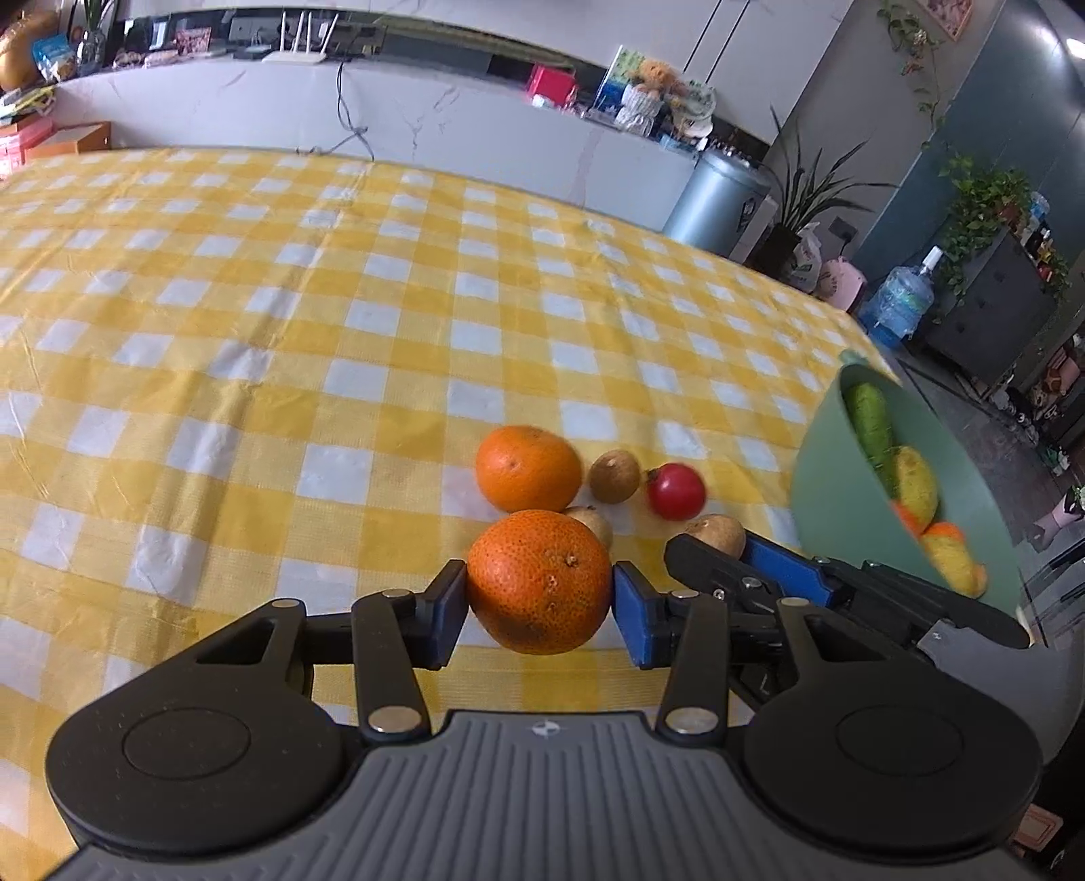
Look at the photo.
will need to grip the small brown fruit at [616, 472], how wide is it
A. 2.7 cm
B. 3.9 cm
A.
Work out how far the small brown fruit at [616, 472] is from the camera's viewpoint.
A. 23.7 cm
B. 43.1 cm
A.
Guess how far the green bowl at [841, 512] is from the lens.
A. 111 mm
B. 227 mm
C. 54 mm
B.
